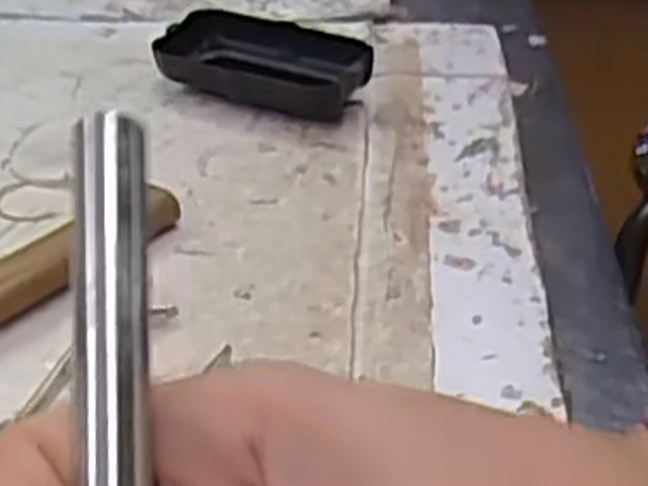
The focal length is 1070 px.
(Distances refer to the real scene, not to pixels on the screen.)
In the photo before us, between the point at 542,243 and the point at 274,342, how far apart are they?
0.144m

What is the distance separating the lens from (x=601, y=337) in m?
0.423

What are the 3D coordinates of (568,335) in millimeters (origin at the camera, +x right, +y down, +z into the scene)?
(97, 37, 423)

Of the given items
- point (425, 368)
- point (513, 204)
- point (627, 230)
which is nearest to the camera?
point (425, 368)

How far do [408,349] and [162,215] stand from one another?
0.422 feet

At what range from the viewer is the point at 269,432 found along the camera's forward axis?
0.544 ft

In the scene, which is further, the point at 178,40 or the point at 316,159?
the point at 178,40

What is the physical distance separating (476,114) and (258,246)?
0.521ft

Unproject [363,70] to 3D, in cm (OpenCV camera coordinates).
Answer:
(1.9, -8.3, 53.3)

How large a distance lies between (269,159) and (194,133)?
0.047 meters

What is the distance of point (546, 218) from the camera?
491mm

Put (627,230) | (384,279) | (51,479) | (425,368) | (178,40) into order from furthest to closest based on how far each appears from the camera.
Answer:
(627,230)
(178,40)
(384,279)
(425,368)
(51,479)

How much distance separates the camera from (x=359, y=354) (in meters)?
0.386

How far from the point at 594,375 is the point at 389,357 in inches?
3.19

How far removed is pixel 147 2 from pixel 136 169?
0.524 m

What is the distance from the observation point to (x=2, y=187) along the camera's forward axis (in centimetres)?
49.2

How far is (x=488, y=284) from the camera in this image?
0.427 meters

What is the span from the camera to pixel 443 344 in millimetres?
392

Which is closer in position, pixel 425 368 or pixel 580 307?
pixel 425 368

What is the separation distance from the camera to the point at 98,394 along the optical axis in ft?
0.549

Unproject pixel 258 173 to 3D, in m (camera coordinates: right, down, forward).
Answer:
(-0.030, -0.031, 0.506)

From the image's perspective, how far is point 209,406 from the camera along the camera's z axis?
16.7 centimetres

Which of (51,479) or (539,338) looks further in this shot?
(539,338)
